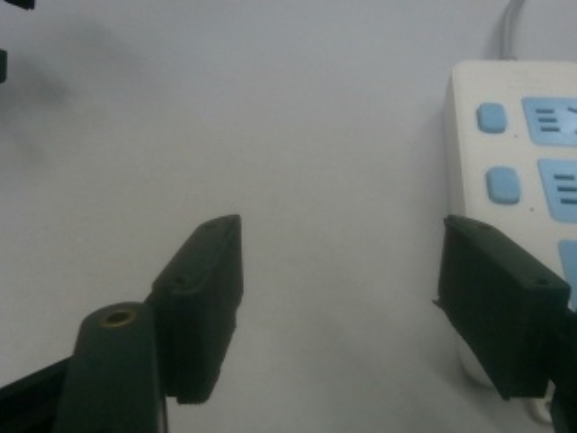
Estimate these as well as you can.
To fix the centring error on the power strip, should the camera be rotated right or left? Answer: right
Laying a cloth over one half of the frame, left or right, which half leaves the power strip covered? Answer: right
